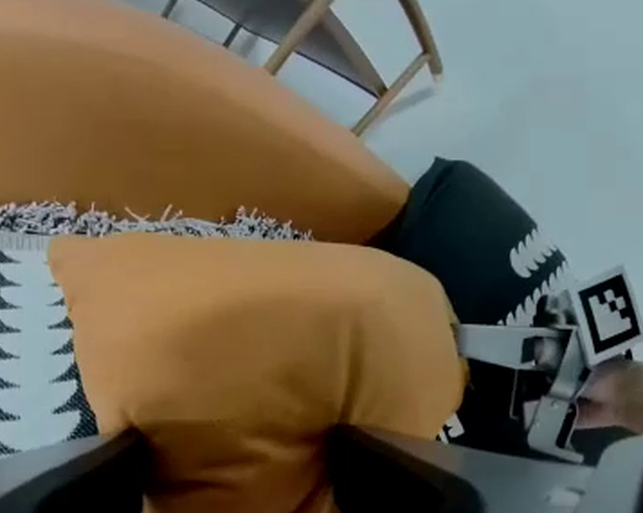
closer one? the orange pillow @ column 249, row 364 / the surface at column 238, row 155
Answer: orange pillow @ column 249, row 364
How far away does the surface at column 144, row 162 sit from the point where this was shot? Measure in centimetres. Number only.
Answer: 16.5
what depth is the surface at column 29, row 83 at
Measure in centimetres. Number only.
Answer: 8.5
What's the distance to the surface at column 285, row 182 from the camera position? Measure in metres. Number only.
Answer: 0.266
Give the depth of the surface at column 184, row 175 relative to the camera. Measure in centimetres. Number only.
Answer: 19.3
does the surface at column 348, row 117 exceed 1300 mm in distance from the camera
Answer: no
